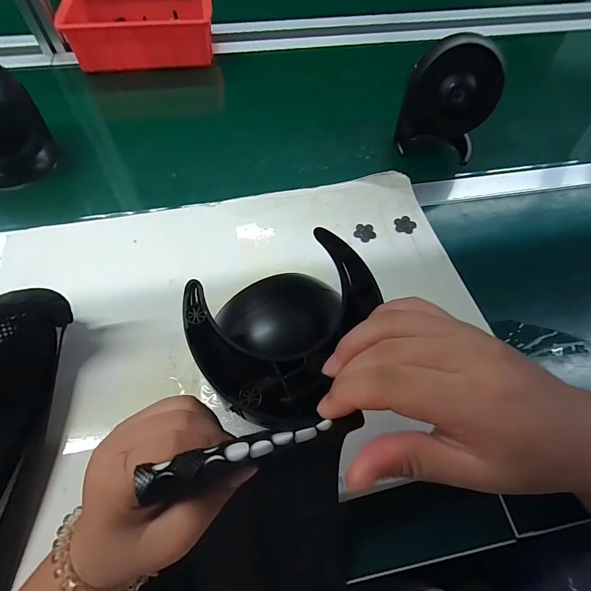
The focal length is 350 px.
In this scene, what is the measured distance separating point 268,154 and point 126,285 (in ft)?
0.891

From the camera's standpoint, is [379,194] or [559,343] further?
[379,194]

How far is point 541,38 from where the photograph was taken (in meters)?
1.144

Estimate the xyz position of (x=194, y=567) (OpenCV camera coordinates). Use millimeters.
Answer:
(-80, 214, 272)

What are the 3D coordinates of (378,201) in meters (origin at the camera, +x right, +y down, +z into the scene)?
(0.106, -0.120, 0.440)

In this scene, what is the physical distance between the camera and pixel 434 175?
0.511 metres

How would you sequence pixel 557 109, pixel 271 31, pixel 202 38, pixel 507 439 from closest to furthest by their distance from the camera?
pixel 507 439 < pixel 202 38 < pixel 271 31 < pixel 557 109

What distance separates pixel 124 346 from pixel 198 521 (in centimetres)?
21.6

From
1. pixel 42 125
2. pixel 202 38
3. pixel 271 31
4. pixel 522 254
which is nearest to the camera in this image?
pixel 522 254

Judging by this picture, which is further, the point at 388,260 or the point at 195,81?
the point at 195,81

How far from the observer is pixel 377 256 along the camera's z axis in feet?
1.330

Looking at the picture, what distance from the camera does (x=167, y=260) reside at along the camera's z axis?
387mm

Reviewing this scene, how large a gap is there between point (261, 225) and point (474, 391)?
1.088 ft

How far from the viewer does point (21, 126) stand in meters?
0.450

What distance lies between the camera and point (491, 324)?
1.168 feet

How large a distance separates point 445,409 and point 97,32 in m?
0.718

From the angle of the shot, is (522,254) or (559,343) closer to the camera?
(559,343)

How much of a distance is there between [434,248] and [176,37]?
1.773 ft

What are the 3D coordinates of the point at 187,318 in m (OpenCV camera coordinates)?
(-0.061, 0.013, 0.195)

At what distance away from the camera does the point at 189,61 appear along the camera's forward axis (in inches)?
23.69

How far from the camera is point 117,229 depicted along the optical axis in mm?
405

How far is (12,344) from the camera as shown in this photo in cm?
28.7

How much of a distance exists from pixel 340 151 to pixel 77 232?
0.360 metres
